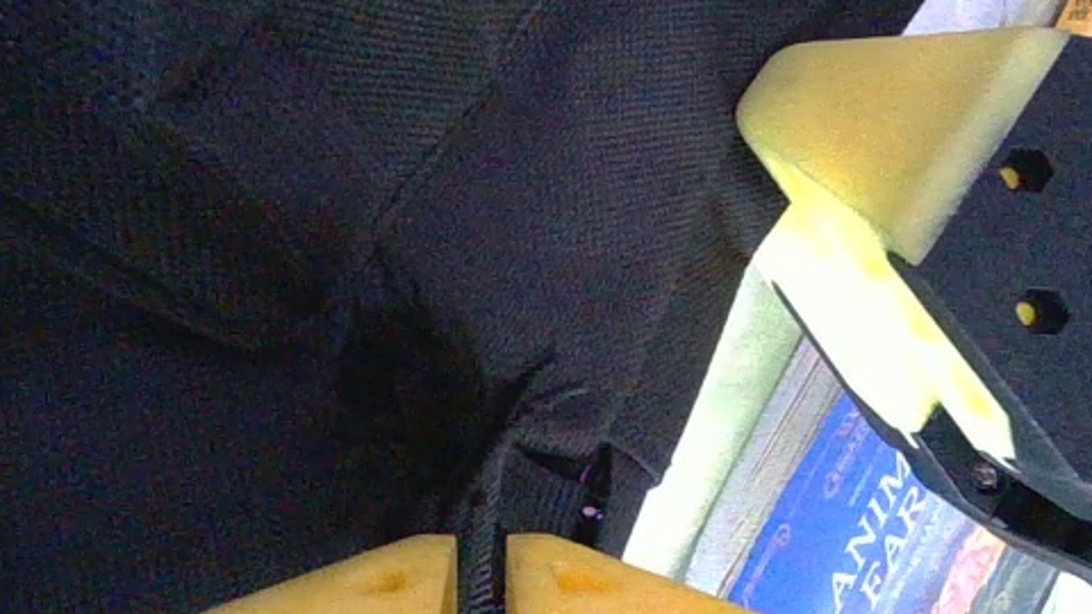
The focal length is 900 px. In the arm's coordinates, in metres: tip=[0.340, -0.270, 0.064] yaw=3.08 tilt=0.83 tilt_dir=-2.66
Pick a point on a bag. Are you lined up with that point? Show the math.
Bag: at (199, 108)
Where the gripper would land if lowered straight down: (359, 464)
Error right in the picture: about -0.023 m
Error up in the picture: about 0.043 m
Picture right, in the arm's axes = (cos(yaw), sin(yaw)) = (cos(3.08), sin(3.08)) = (-0.998, 0.062)
Picture up, in the arm's axes = (-sin(yaw), cos(yaw)) = (-0.062, -0.998)
Move = error right * picture right + error up * picture up = -0.023 * (-0.998, 0.062) + 0.043 * (-0.062, -0.998) = (0.020, -0.044) m
Target = tip + move = (0.340, -0.270) + (0.020, -0.044) = (0.360, -0.314) m
Length of the move = sqrt(0.020^2 + (-0.044)^2) = 0.048 m
Lined up (within 0.02 m)? 0.048 >= 0.02, so no
